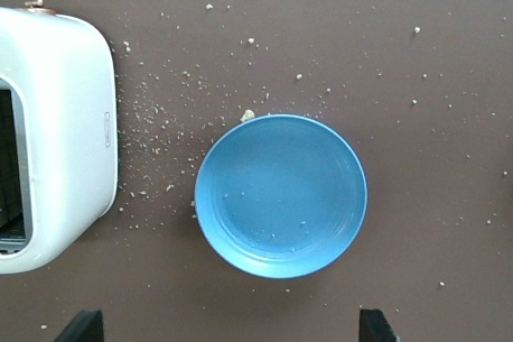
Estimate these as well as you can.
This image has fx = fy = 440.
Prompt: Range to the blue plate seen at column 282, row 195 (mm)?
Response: Close to 518 mm.

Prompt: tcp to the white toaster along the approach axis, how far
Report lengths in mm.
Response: About 192 mm.

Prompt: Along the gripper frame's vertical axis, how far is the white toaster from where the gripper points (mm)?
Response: Approximately 86 mm up.

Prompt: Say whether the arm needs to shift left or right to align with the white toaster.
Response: For the white toaster, it's left.

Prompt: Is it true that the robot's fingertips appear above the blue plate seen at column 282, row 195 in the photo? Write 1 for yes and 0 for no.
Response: 0.

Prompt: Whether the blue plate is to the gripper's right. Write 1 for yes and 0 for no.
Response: 1

